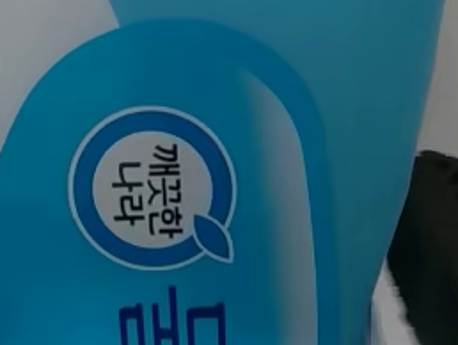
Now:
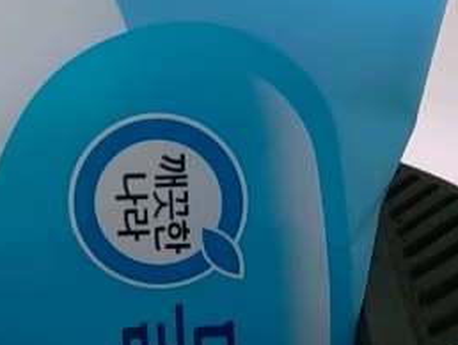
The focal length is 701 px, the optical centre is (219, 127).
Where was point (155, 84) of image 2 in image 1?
moved
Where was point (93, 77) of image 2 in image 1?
moved
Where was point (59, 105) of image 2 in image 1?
moved
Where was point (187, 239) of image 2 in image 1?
moved
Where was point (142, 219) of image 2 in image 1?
moved
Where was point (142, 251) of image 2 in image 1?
moved
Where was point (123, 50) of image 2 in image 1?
moved
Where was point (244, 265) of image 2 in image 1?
moved
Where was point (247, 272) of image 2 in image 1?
moved
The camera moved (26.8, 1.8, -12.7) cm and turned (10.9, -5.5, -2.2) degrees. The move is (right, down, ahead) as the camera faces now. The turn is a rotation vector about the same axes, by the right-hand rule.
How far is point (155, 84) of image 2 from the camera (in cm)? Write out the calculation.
Same point in image 1: it moved, so can't triangulate
Depth ≈ 7.7 cm
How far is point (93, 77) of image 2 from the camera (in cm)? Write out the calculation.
Same point in image 1: it moved, so can't triangulate
Depth ≈ 7.7 cm
